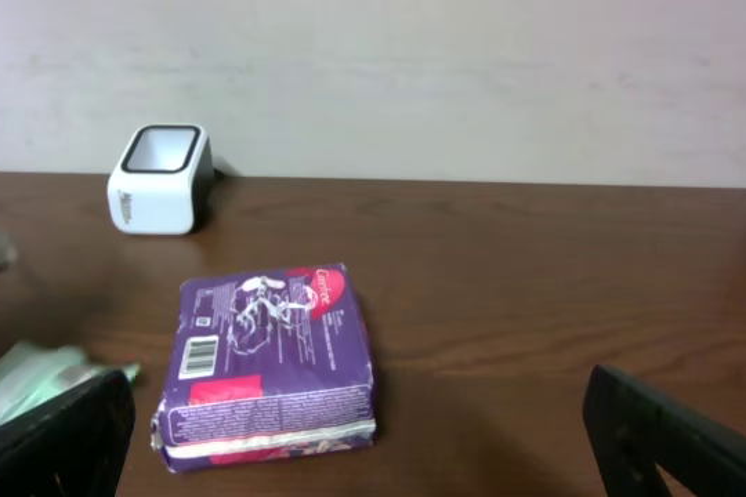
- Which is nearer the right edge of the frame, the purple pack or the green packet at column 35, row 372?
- The purple pack
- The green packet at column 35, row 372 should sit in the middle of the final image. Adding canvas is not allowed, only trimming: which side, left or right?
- Right
